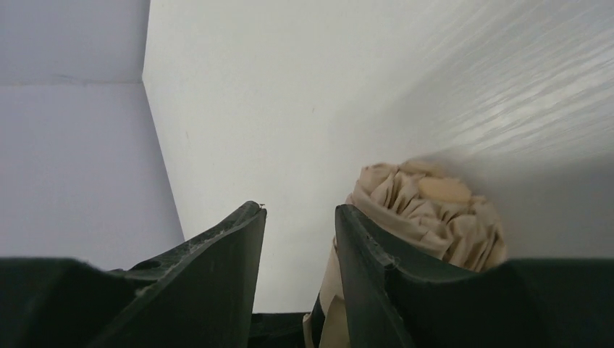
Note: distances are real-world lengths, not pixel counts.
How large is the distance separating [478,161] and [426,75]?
0.05 m

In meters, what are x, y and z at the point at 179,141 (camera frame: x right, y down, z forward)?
(-0.234, -0.059, 0.582)

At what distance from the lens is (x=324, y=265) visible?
0.827ft

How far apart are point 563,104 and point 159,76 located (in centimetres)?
65.9

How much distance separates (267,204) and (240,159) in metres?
0.07

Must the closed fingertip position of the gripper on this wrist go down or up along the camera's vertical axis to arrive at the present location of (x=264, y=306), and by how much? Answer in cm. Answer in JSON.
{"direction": "down", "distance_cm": 14.4}

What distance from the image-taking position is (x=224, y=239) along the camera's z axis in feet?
0.31

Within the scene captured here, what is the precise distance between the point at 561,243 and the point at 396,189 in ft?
0.21

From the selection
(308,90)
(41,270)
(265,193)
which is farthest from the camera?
(265,193)

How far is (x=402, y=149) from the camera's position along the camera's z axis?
6.62 inches

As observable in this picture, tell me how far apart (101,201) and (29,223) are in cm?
13.2

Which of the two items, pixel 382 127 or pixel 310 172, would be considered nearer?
pixel 382 127

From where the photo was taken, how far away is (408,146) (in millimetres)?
165

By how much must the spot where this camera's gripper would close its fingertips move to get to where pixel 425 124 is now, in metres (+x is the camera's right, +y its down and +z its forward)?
(0.062, -0.042, 0.005)

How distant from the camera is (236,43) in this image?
310 mm

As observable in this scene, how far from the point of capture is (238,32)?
0.30m

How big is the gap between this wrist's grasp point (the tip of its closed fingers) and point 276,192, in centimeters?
15.2

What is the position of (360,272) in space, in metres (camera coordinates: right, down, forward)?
(0.018, 0.032, 0.099)

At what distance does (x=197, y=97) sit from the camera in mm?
446

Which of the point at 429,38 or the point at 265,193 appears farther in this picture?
the point at 265,193

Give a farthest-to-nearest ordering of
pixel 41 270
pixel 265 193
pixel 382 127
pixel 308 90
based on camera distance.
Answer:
pixel 265 193 → pixel 308 90 → pixel 382 127 → pixel 41 270

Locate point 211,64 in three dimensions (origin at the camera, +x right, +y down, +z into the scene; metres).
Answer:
(-0.114, -0.131, 0.379)

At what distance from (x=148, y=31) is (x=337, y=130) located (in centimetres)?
59.5

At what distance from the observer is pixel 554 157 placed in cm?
11.3

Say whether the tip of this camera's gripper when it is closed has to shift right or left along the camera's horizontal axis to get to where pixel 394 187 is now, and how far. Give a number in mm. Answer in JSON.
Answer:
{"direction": "right", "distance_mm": 42}

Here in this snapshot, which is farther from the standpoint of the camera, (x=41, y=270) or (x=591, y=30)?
(x=591, y=30)

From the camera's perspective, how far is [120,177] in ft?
2.46
